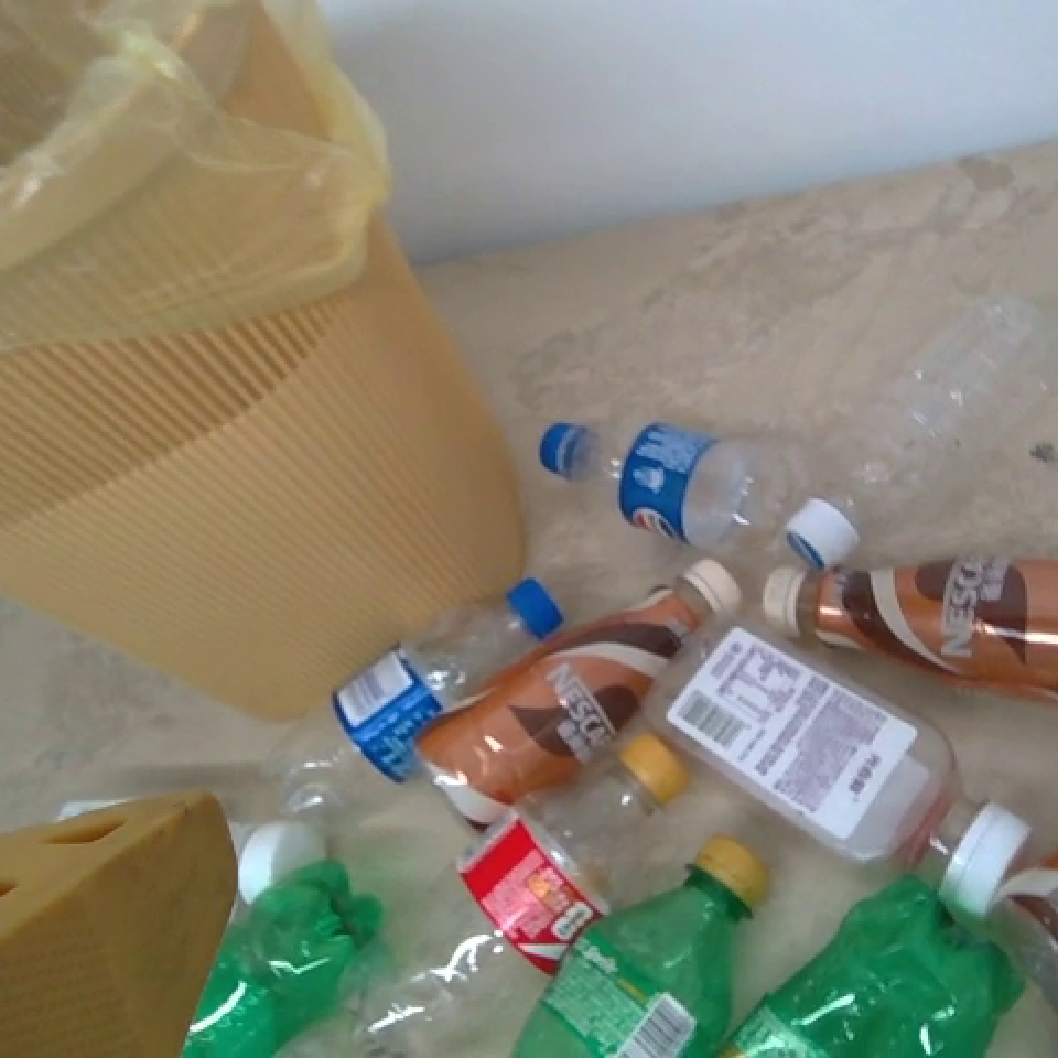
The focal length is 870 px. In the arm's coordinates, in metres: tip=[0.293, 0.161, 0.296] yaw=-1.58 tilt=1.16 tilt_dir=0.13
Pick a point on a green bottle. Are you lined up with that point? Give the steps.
Green bottle: at (640, 990)
Spot straight below the gripper: below the picture
Gap right in the picture: about -0.083 m
Gap up in the picture: about 0.028 m
Picture right, in the arm's axes = (cos(yaw), sin(yaw)) = (cos(-1.58), sin(-1.58)) = (-0.009, -1.000)
Picture up, in the arm's axes = (-sin(yaw), cos(yaw)) = (1.000, -0.009)
Move = gap right * picture right + gap up * picture up = -0.083 * (-0.009, -1.000) + 0.028 * (1.000, -0.009) = (0.029, 0.083) m
Goal = tip + move = (0.293, 0.161) + (0.029, 0.083) = (0.322, 0.244) m
Distance to move = sqrt(0.029^2 + 0.083^2) = 0.088 m
Lined up (within 0.02 m)? 0.088 >= 0.02, so no
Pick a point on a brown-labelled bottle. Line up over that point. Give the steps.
Brown-labelled bottle: at (1054, 629)
Spot straight below the gripper: below the picture
Gap right in the picture: about 0.082 m
Gap up in the picture: about 0.138 m
Picture right, in the arm's axes = (cos(yaw), sin(yaw)) = (cos(-1.58), sin(-1.58)) = (-0.009, -1.000)
Picture up, in the arm's axes = (-sin(yaw), cos(yaw)) = (1.000, -0.009)
Move = gap right * picture right + gap up * picture up = 0.082 * (-0.009, -1.000) + 0.138 * (1.000, -0.009) = (0.137, -0.083) m
Goal = tip + move = (0.293, 0.161) + (0.137, -0.083) = (0.430, 0.078) m
Distance to move = sqrt(0.137^2 + (-0.083)^2) = 0.160 m
Already lined up (within 0.02 m)? 0.160 >= 0.02, so no
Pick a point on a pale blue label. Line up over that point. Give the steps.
Pale blue label: at (664, 457)
Spot straight below the gripper: below the picture
Gap right in the picture: about -0.069 m
Gap up in the picture: about 0.264 m
Picture right, in the arm's axes = (cos(yaw), sin(yaw)) = (cos(-1.58), sin(-1.58)) = (-0.009, -1.000)
Picture up, in the arm's axes = (-sin(yaw), cos(yaw)) = (1.000, -0.009)
Move = gap right * picture right + gap up * picture up = -0.069 * (-0.009, -1.000) + 0.264 * (1.000, -0.009) = (0.265, 0.067) m
Goal = tip + move = (0.293, 0.161) + (0.265, 0.067) = (0.558, 0.228) m
Distance to move = sqrt(0.265^2 + 0.067^2) = 0.273 m
Already lined up (within 0.02 m)? 0.273 >= 0.02, so no
